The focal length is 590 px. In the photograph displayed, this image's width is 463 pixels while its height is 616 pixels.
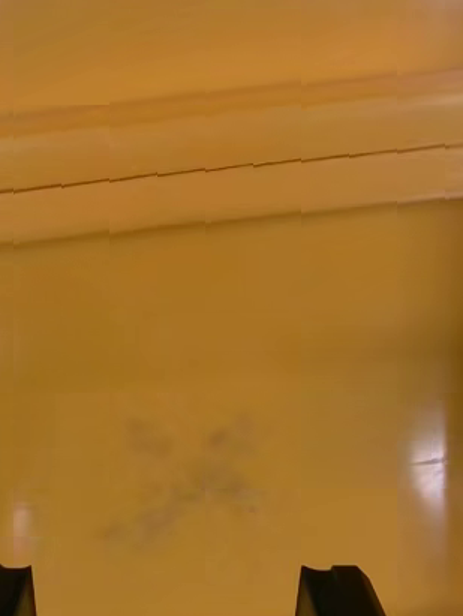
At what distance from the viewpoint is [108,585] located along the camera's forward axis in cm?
29.6

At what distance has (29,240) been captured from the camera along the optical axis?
0.17 m

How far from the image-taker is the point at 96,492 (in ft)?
0.91

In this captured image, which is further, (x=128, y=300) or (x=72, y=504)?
(x=72, y=504)

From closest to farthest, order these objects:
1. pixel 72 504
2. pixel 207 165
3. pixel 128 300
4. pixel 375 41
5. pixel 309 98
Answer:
pixel 207 165 → pixel 309 98 → pixel 375 41 → pixel 128 300 → pixel 72 504

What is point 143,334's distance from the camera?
0.25 meters

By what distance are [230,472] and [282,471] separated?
0.03 m

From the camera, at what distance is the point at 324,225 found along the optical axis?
245 millimetres

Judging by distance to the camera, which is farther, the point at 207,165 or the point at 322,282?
the point at 322,282

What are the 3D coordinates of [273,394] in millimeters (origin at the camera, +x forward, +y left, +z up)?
(269, -18, -39)

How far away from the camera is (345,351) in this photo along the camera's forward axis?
0.27 m

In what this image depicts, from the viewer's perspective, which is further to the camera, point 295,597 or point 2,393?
point 295,597

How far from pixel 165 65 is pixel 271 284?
0.10 metres

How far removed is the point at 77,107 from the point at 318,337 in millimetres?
138

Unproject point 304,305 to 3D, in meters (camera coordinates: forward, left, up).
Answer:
(0.256, -0.031, 0.001)

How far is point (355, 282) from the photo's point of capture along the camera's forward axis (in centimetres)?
25.5

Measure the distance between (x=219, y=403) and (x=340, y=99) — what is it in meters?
0.14

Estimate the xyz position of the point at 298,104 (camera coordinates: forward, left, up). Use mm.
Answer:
(173, -19, 59)

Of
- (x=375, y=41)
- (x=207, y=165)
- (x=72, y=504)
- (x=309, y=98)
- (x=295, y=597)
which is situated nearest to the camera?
(x=207, y=165)

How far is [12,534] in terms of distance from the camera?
0.921 ft

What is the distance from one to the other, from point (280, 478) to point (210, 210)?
15.9 cm

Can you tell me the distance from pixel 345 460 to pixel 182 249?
0.13 meters

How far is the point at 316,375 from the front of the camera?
0.27m
